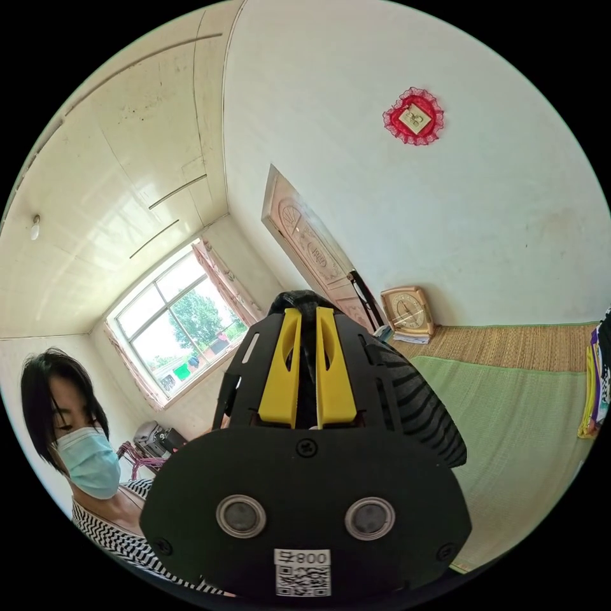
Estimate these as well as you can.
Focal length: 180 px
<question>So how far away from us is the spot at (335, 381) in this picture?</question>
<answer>7.1 cm</answer>
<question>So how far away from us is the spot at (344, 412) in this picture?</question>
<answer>6.0 cm</answer>
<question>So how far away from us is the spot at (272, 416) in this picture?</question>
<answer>5.9 cm</answer>
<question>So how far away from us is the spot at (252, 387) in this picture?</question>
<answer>6.7 cm</answer>
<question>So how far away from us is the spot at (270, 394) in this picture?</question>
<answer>6.6 cm</answer>
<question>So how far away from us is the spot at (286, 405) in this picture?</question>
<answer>6.2 cm</answer>
